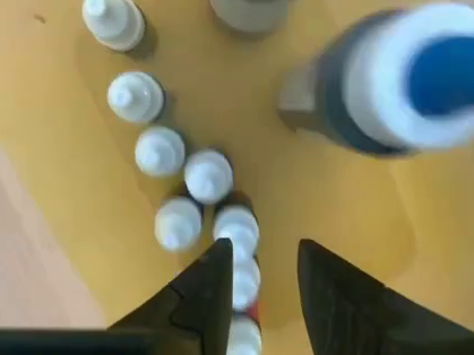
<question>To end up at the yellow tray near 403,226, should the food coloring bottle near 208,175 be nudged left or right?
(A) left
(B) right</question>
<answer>(B) right</answer>
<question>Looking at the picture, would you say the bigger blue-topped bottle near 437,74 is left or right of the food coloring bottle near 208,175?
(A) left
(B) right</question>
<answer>(B) right</answer>
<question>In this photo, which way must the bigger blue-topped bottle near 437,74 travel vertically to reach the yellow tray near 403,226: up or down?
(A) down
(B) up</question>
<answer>(A) down</answer>
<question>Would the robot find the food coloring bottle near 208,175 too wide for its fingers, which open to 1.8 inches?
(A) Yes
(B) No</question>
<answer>(B) No</answer>
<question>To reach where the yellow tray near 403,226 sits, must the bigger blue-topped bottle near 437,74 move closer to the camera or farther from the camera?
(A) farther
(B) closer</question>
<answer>(A) farther</answer>
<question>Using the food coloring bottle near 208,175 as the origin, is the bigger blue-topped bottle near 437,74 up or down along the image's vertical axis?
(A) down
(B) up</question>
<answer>(B) up</answer>
